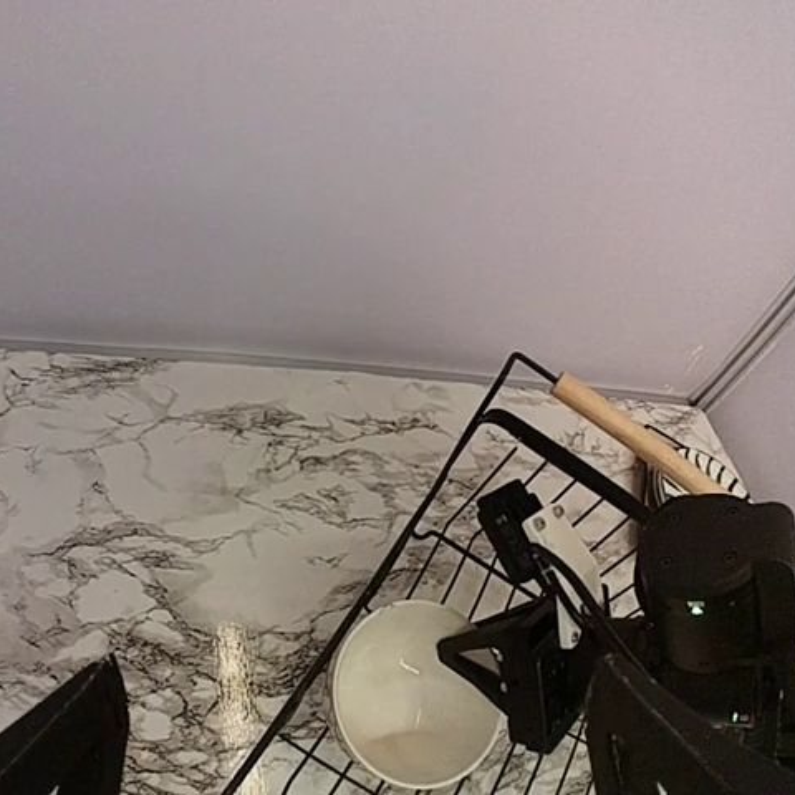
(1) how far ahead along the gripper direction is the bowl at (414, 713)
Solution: 5.7 in.
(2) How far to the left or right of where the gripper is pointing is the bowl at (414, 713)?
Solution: Right by 1.5 in.
